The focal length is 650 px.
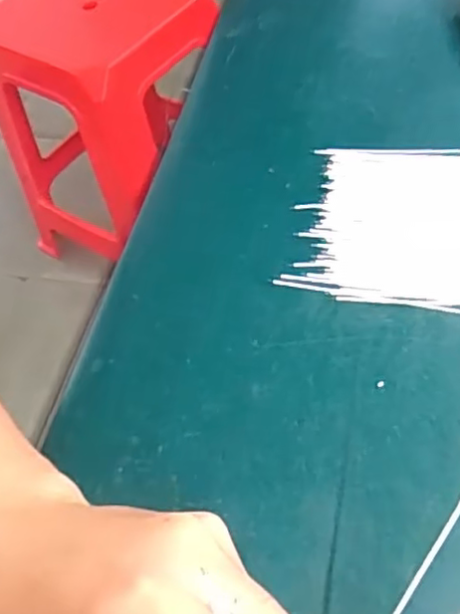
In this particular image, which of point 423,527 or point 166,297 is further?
point 166,297

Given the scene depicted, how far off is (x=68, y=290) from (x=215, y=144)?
93.0 centimetres

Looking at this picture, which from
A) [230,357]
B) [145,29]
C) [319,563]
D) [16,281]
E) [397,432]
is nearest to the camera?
[319,563]

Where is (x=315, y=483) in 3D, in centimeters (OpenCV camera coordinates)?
(3.5, 7.2, 26.8)

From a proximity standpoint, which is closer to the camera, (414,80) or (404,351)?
(404,351)

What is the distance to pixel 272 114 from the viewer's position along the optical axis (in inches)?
15.70

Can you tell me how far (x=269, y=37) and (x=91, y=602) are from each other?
1.247 feet

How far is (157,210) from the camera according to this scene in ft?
1.218

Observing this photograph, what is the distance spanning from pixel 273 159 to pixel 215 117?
0.058 meters

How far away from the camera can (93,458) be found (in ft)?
0.932

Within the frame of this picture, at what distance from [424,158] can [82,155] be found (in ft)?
3.019

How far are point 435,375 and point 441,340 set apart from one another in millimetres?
19

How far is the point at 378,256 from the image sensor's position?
0.324 m

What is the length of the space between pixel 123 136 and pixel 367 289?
71.5cm

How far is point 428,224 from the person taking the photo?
1.086 ft

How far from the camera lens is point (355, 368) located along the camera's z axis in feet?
0.973

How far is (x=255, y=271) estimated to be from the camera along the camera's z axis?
334 millimetres

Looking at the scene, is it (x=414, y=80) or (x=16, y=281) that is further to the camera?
(x=16, y=281)

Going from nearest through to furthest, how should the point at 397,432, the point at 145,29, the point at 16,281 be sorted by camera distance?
the point at 397,432 < the point at 145,29 < the point at 16,281

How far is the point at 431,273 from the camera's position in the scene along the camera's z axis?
31.3 cm

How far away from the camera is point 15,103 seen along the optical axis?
3.301ft

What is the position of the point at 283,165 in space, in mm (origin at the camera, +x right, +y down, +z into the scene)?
(31, -83, 373)

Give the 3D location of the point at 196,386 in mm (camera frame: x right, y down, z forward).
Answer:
(-15, 36, 300)
